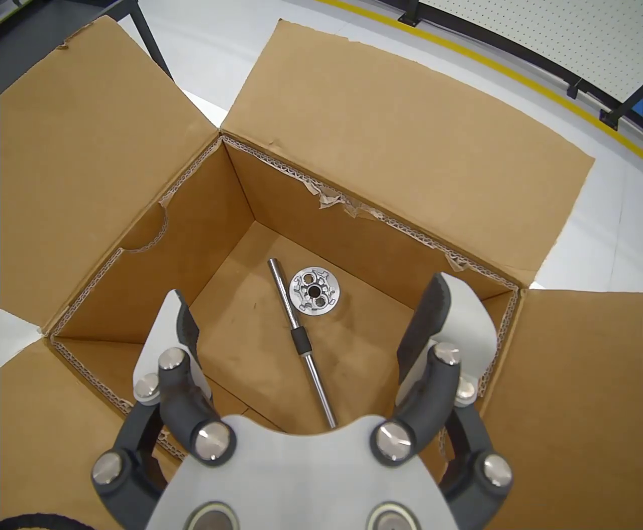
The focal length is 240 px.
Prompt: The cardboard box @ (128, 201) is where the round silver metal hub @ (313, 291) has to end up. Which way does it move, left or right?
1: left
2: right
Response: 1

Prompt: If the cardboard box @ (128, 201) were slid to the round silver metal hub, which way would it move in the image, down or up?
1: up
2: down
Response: 2

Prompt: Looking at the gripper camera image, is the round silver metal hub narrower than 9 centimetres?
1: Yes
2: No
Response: 1

